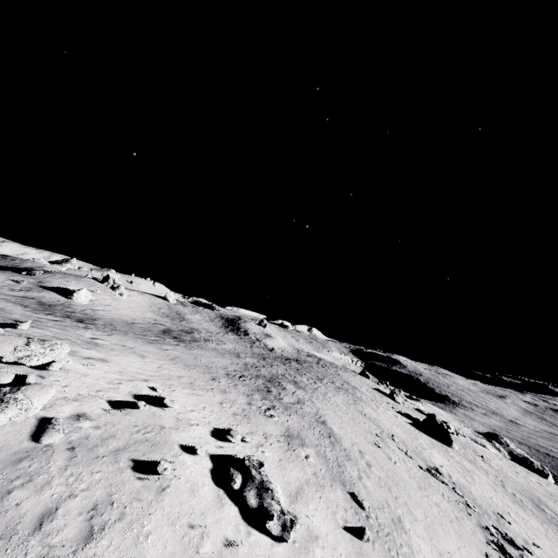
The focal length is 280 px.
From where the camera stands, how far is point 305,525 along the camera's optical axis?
36.9ft

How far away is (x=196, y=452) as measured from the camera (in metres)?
10.8

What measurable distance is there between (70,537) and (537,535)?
3635 centimetres

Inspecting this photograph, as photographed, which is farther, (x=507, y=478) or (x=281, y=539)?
(x=507, y=478)

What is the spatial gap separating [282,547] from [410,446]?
26.9 meters

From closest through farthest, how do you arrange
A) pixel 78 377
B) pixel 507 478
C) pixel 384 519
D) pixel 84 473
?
pixel 84 473 < pixel 78 377 < pixel 384 519 < pixel 507 478

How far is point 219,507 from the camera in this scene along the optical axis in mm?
9422

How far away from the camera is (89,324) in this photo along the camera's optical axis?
96.1ft

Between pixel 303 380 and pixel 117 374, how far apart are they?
28.5 metres

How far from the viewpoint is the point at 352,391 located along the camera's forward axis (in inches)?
1718

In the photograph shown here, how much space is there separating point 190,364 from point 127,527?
2001cm

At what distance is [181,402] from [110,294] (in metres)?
49.1

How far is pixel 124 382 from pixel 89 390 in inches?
87.9

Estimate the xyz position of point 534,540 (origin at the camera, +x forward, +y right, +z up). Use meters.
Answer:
(23.11, 21.12, -21.63)

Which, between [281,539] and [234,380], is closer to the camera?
[281,539]

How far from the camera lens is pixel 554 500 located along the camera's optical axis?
3628cm

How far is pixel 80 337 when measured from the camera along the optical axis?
1933cm

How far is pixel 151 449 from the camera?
33.3 feet

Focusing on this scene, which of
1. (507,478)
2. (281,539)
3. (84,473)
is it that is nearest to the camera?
(84,473)

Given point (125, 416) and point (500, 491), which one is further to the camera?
point (500, 491)

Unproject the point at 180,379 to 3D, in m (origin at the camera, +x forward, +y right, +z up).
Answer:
(19.84, -7.04, -7.16)

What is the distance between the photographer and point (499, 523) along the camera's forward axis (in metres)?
23.1

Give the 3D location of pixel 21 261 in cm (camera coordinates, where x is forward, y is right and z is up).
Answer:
(6262, -5783, 382)
